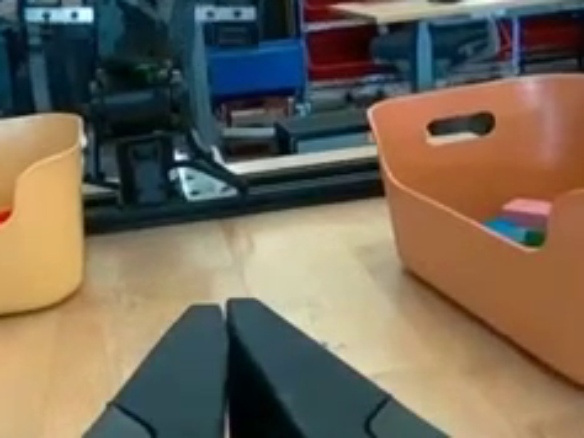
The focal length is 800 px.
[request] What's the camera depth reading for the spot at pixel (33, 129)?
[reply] Estimated at 0.687 m.
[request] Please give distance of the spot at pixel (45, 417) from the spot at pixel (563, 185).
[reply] Somewhere around 0.435 m.
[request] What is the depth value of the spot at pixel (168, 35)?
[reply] Around 0.537 m.
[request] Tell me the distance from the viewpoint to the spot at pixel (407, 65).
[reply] Estimated at 3.641 m.
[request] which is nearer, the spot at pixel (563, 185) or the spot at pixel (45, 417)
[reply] The spot at pixel (45, 417), I think.
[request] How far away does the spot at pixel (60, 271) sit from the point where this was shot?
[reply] 0.582 m, roughly.
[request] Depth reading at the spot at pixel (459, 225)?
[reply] That's 0.506 m.
